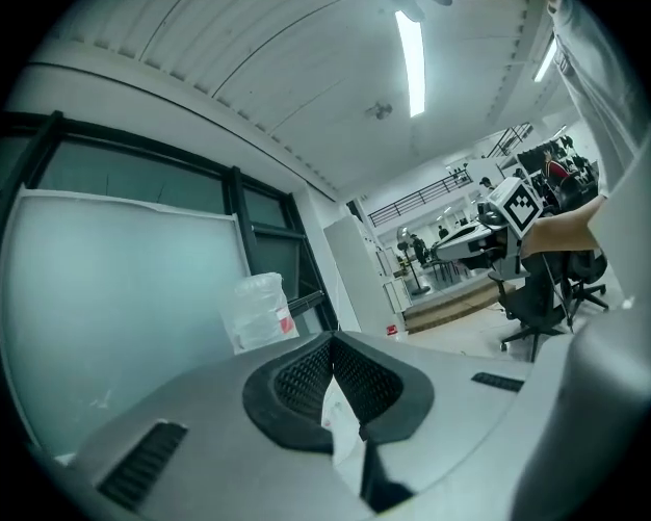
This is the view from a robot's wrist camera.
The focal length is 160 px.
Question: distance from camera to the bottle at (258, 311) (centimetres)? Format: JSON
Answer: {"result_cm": 55.8}

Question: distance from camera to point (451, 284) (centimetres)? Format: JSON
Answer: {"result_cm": 259.5}

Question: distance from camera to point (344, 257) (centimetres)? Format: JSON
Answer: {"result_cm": 191.1}

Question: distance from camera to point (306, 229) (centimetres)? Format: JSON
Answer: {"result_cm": 213.3}

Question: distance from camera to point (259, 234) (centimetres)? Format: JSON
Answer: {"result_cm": 141.2}

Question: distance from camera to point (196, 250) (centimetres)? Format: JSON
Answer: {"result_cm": 88.8}

